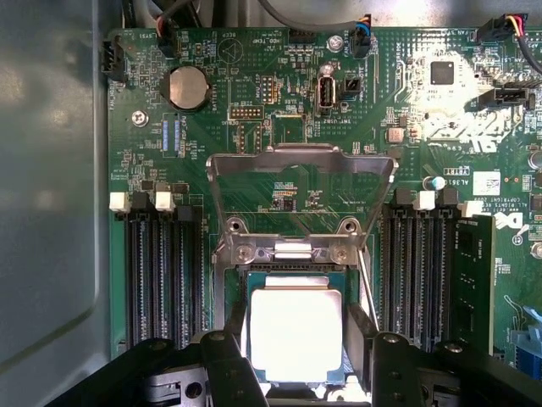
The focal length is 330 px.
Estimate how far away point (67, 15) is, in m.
0.135
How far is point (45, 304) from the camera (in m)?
0.123
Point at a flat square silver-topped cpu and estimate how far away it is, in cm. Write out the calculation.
Location: (295, 340)
Opposite edges: (296, 289), (296, 381)
Span in pixels = 381 − 289 = 92 px
True span ≈ 4.0 cm
Depth = focal length × true span / span in pixels = 330 × 4.0 / 92 = 14.3 cm
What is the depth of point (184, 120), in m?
0.163
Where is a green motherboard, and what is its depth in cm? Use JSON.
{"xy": [280, 191], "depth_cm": 16.3}
